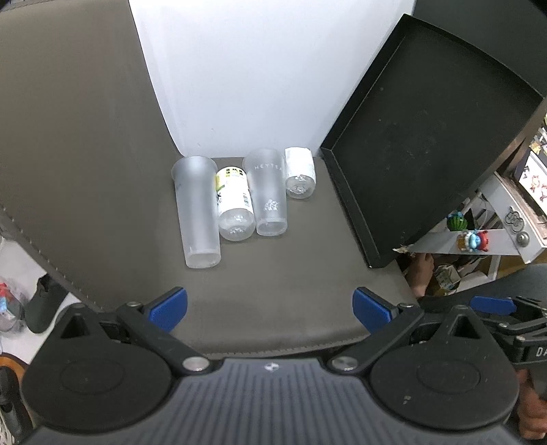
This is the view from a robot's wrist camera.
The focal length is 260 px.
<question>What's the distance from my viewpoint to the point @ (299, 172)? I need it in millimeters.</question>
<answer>The depth is 443 millimetres.</answer>
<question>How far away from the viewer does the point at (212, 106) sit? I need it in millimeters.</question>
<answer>Around 465 millimetres.</answer>
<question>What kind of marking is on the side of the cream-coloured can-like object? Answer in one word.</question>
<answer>Text</answer>
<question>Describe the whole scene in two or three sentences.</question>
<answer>Four can-like cylinders in grey, cream and white stand close together on a flat grey surface with dark panels on either side and a white area behind. A black gripper with blue-tipped fingers is open in the foreground. Some metal parts and clutter can be seen at the right edge.</answer>
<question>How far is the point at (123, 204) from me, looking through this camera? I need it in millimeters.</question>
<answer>I'd say 256 millimetres.</answer>
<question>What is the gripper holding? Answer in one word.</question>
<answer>Nothing</answer>
